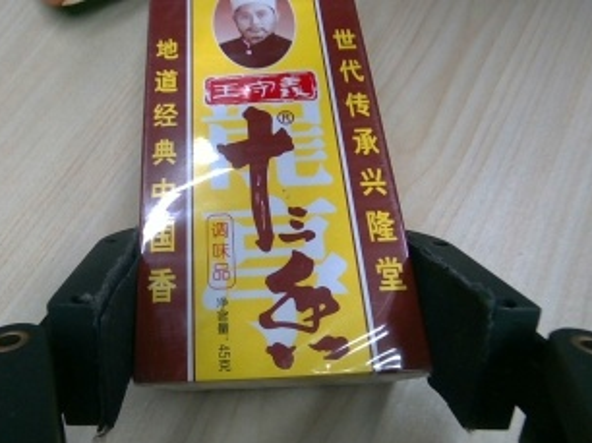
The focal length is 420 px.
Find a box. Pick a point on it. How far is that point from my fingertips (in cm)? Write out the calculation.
Where the fingertips would meet: pixel (270, 260), depth: about 11.4 cm
Box: pixel (273, 194), depth: about 8.6 cm
Ahead = object depth - fingertip depth = 8.6 - 11.4 = -2.8 cm
Right of the fingertips: about -0.1 cm
Down from the fingertips: about -1.5 cm
Distance = sqrt(ahead^2 + right^2 + down^2) = sqrt((-2.8)^2 + (-0.1)^2 + (-1.5)^2) = 3.2 cm
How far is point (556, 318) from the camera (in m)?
0.107
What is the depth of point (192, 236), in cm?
8.4
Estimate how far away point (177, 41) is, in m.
0.102
